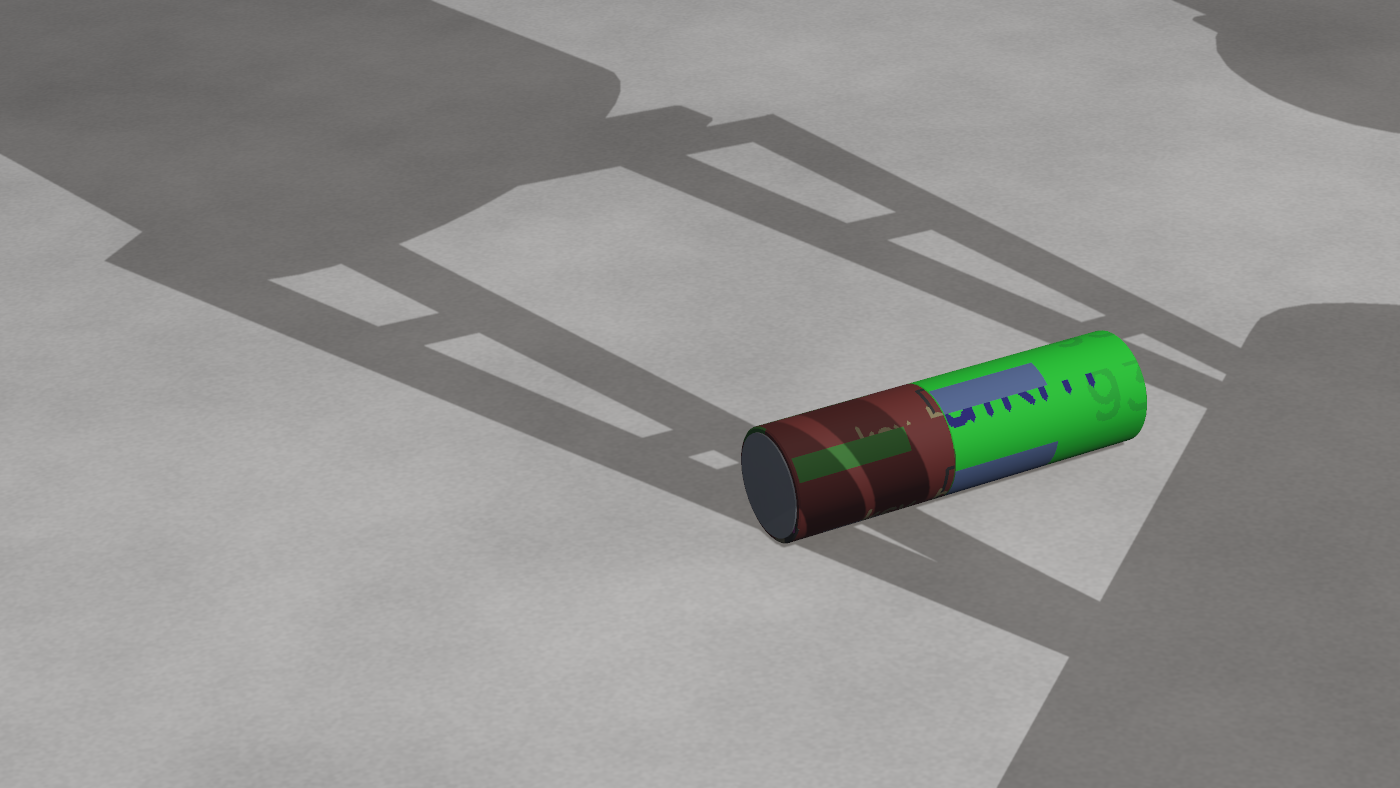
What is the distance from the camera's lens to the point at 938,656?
285 millimetres

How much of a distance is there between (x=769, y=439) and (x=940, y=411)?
0.071 ft

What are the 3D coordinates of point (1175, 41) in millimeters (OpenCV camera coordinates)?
(85, -63, 466)

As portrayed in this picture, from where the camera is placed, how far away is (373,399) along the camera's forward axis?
34.8cm

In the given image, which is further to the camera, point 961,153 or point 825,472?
point 961,153

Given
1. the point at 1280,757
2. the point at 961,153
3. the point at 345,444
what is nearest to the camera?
the point at 1280,757

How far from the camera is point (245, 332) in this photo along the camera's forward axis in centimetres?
36.9

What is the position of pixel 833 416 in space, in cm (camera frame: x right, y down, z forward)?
(1.6, 0.3, 30.6)

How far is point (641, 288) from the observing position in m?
0.377

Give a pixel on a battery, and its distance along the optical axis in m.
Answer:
[941, 435], 0.308 m

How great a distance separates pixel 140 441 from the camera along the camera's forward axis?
0.339 m

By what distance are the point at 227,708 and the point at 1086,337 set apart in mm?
115

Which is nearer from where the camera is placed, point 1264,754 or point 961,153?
point 1264,754

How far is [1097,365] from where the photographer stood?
319 millimetres

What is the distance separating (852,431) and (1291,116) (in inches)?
6.16

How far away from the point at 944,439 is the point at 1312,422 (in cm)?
5.4

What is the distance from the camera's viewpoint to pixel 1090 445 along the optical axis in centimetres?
32.0

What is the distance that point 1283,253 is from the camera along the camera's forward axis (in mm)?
379
